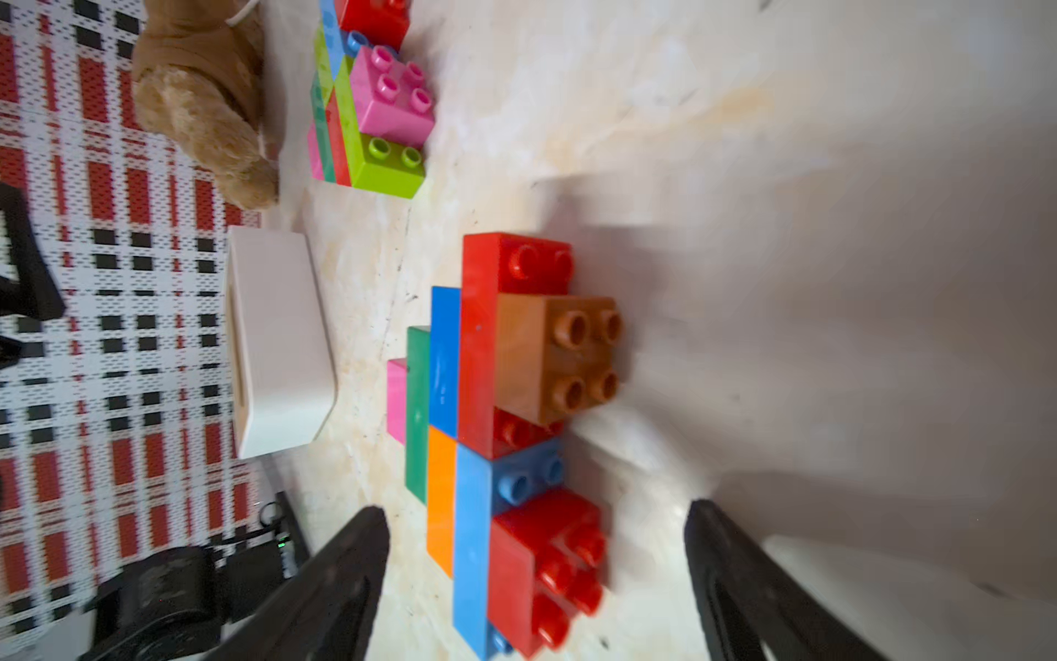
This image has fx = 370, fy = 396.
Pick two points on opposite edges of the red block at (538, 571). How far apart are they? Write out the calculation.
Actual size ~ 3.3 cm
Edge pixels: (489, 570), (595, 574)
Apparent size = sqrt((595 - 489)**2 + (574 - 570)**2) = 106 px
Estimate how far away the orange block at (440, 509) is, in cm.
12.8
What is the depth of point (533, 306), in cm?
9.3
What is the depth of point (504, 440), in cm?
10.9
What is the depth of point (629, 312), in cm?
11.3
